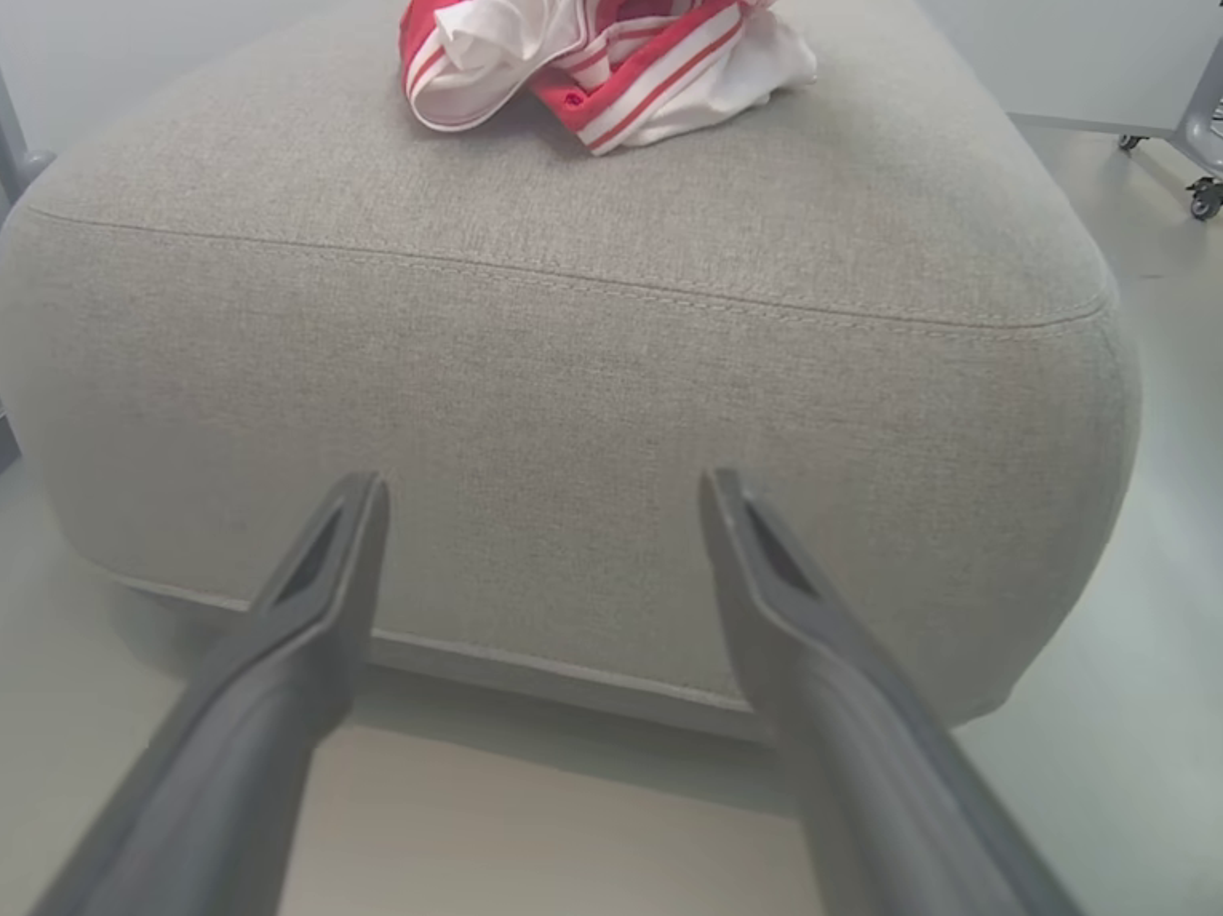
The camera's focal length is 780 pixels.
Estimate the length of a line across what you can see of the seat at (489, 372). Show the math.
Real span ~ 52.6 cm
Endpoints: (5, 409), (1126, 324)
Span in the image = sqrt((1126 - 5)**2 + (409 - 324)**2) = 1124 px
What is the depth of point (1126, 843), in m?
0.468
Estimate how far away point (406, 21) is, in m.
0.362
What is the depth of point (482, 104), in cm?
34.0
